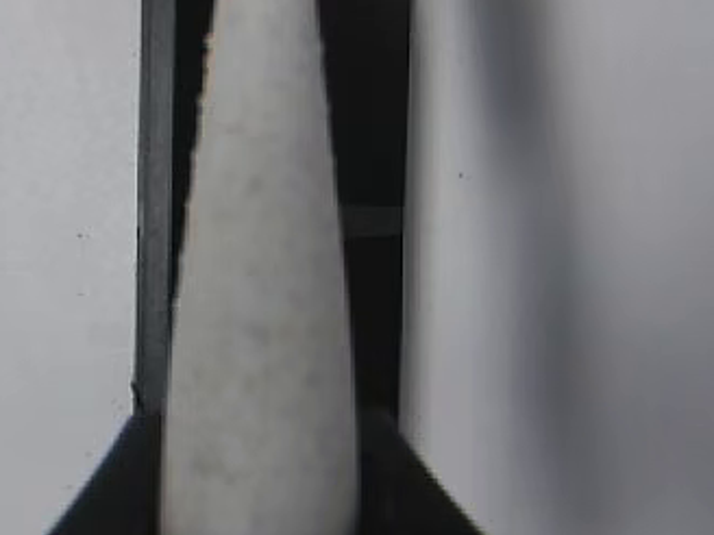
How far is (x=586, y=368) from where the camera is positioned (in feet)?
1.016

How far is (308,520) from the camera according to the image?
91 millimetres

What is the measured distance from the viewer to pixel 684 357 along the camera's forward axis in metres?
0.309

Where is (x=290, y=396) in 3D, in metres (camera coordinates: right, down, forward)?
(-0.006, 0.011, 0.093)

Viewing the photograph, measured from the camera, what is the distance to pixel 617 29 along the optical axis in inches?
12.03

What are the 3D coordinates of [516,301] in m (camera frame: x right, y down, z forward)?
(0.045, 0.010, 0.309)

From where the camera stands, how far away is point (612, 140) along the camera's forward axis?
0.307 m

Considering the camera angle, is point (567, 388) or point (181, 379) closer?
point (181, 379)

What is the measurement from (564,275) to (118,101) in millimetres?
139

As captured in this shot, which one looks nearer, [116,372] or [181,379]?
[181,379]

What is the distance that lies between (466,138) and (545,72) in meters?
0.028

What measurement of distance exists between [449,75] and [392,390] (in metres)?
0.092

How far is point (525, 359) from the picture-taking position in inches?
12.20

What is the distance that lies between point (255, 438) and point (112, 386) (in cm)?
23.3

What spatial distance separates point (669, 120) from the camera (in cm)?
30.6

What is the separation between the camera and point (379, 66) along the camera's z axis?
0.303 m

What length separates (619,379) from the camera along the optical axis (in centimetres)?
30.9

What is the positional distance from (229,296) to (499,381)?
0.222 m

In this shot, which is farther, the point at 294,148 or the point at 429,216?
the point at 429,216

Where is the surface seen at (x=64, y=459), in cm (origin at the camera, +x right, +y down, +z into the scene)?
(-8.8, 5.8, 31.5)

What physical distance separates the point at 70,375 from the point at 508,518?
0.135m
